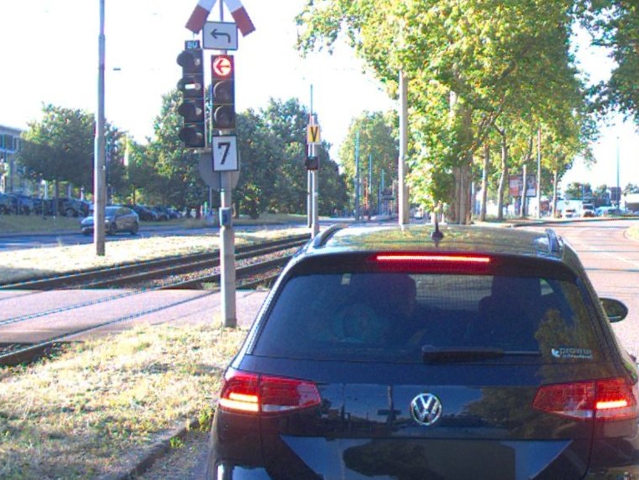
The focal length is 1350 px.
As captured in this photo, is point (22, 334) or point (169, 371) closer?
point (169, 371)

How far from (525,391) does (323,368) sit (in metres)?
0.72

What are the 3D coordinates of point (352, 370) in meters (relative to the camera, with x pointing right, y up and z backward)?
(0.11, -0.44, -4.78)

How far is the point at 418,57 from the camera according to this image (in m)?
42.1

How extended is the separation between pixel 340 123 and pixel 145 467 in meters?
20.5

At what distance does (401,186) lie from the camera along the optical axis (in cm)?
4270

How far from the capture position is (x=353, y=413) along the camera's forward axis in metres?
4.71

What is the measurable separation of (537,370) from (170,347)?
374 inches

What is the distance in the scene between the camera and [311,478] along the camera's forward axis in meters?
4.73

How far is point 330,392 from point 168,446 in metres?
3.90

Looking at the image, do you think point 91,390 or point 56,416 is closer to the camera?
point 56,416

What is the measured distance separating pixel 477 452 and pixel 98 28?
40.3 m

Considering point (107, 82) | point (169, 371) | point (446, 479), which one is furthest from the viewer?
point (107, 82)

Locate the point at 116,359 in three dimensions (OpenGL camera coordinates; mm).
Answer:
(-1922, -1081, -13297)

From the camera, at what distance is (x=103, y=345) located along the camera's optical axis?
595 inches

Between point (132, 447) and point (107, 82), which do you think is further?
point (107, 82)

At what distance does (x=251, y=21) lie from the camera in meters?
15.7

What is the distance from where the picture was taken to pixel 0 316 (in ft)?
66.9

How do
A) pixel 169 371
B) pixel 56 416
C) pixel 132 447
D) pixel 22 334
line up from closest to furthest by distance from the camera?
1. pixel 132 447
2. pixel 56 416
3. pixel 169 371
4. pixel 22 334

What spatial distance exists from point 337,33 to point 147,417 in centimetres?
5378

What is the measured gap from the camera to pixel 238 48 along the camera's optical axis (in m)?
17.8

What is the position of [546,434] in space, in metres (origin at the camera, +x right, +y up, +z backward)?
(0.80, -0.66, -4.72)

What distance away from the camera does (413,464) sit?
4789 millimetres
